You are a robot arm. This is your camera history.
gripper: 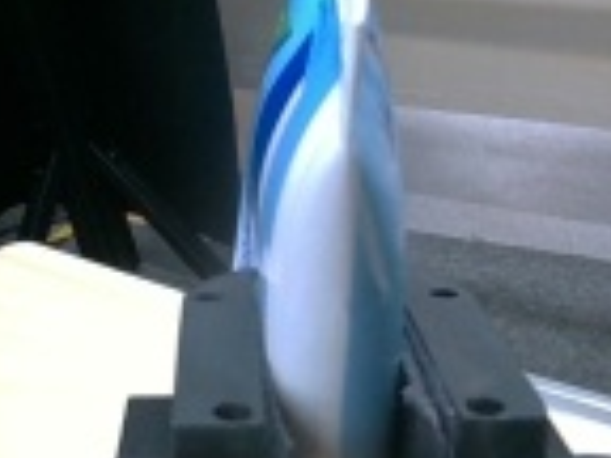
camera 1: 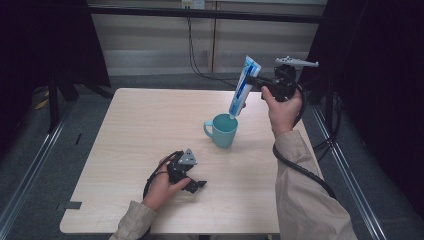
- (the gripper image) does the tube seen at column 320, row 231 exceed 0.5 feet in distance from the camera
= Nope
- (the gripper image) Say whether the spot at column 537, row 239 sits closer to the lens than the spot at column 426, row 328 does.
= Nope
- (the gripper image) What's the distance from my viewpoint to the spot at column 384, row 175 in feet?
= 0.3
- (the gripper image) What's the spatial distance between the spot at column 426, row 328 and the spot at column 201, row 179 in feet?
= 5.2
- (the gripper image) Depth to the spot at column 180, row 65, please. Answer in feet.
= 5.1
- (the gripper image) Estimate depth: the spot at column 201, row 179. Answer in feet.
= 5.5
